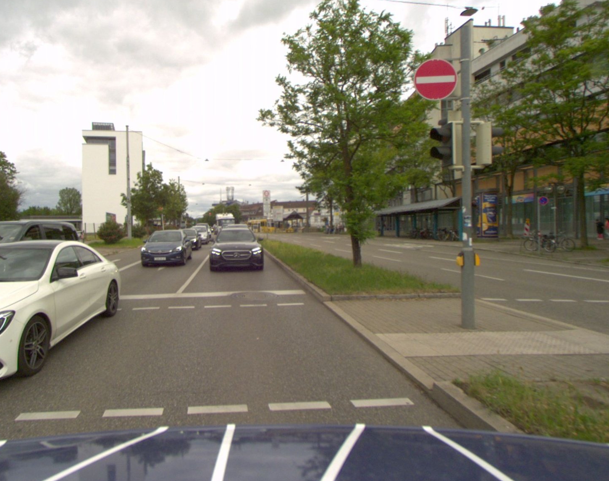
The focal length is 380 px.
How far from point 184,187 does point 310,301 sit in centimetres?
6307

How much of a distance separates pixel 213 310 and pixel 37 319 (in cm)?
389

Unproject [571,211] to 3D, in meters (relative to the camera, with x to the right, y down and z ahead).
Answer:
(21.67, -2.51, 37.26)

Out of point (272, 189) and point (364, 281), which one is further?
point (272, 189)

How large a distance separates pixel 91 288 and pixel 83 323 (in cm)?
57

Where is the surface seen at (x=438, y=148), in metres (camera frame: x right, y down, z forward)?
(1.76, -1.28, 5.76)

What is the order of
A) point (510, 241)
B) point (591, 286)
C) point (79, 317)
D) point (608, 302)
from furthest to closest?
1. point (510, 241)
2. point (591, 286)
3. point (608, 302)
4. point (79, 317)

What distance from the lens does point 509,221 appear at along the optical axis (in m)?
36.1

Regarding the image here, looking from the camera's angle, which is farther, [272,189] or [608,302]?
[272,189]

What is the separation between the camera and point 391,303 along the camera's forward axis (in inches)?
301

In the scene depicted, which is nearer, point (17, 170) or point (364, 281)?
point (364, 281)

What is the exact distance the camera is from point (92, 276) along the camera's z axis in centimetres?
552

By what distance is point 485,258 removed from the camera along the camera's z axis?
22.4m

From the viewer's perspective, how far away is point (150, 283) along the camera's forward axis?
1102 cm

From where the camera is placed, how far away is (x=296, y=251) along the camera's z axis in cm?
1785

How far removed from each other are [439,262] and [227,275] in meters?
10.4

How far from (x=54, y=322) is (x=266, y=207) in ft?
83.0

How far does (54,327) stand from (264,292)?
18.4 feet

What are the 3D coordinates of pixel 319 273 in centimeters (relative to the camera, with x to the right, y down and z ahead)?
(27, 88, 1065)

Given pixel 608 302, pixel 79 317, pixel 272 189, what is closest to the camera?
pixel 79 317

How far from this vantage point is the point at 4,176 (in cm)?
5286

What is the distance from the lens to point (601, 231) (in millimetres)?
32717

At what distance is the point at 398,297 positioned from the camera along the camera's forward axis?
26.5 feet
